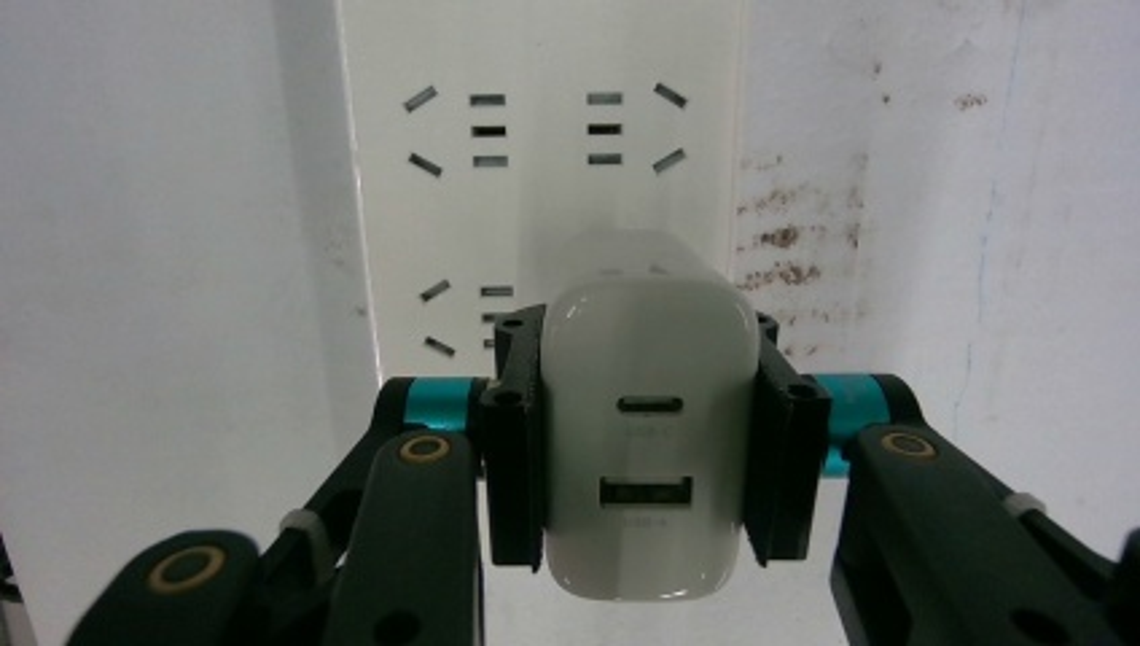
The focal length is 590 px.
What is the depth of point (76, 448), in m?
0.175
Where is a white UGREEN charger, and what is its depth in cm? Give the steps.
Location: (652, 343)
Edges: (547, 415), (748, 415)
Span in the image = 748 - 547 = 201 px
True span ≈ 2.9 cm
Distance = focal length · true span / span in the image = 590 · 2.9 / 201 = 8.5 cm
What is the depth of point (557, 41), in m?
0.122
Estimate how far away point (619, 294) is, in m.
0.079
